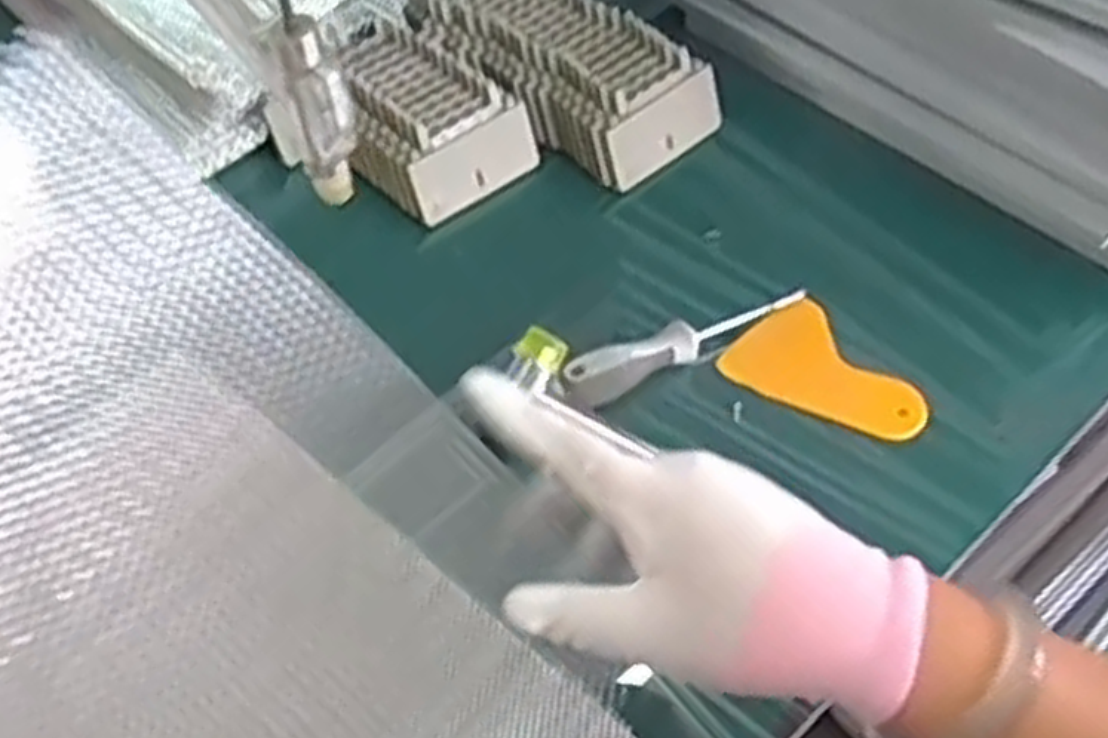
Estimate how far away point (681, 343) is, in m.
0.619
